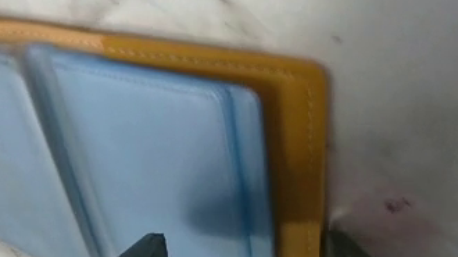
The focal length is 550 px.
| the card holder at (289, 86) depth along approach from fingertips | 1.3 cm |
| the card holder at (289, 86) horizontal offset from tool tip | 1.1 cm to the right |
